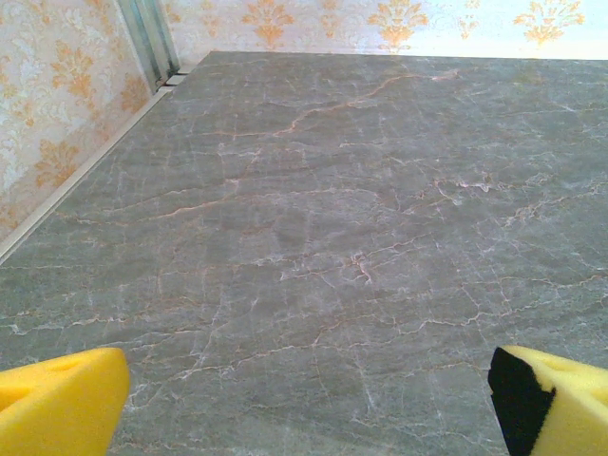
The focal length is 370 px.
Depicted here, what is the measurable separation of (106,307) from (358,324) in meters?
0.139

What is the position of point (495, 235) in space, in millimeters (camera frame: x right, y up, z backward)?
(118, -4, -223)

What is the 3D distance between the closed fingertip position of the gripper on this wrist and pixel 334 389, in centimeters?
8.5

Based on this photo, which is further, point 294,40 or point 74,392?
point 294,40

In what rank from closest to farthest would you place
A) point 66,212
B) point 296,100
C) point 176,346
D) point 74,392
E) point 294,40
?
point 74,392
point 176,346
point 66,212
point 296,100
point 294,40

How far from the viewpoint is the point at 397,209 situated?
0.244 metres

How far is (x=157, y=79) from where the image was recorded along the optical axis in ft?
1.544

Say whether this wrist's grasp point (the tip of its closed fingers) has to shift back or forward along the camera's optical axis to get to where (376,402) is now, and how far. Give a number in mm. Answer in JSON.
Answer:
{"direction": "forward", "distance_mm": 69}

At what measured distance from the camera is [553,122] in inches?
11.82

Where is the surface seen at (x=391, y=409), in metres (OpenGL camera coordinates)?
(0.040, -0.078, -0.160)

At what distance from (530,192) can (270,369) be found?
202 millimetres

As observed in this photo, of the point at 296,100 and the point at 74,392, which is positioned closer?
the point at 74,392

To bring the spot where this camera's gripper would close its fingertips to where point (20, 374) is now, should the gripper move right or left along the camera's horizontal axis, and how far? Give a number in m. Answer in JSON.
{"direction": "left", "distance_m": 0.059}

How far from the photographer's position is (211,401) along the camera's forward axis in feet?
0.552

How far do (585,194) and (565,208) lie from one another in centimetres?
2.2

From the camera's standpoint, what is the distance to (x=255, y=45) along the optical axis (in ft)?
1.461

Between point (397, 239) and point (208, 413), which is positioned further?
point (397, 239)

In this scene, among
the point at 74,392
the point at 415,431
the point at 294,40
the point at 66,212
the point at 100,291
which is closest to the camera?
the point at 74,392

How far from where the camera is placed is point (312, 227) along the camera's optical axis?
0.239 metres

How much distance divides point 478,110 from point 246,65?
0.252m

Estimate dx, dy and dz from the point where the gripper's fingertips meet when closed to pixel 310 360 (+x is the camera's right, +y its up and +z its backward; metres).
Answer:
(0.004, -0.028, -0.085)

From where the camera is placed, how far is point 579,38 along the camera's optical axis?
14.30 inches

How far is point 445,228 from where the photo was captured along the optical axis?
230mm

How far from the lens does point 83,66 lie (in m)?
0.379

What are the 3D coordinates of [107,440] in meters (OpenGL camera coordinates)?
(-0.046, -0.051, -0.089)

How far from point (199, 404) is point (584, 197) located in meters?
0.260

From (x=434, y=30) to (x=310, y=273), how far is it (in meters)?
0.321
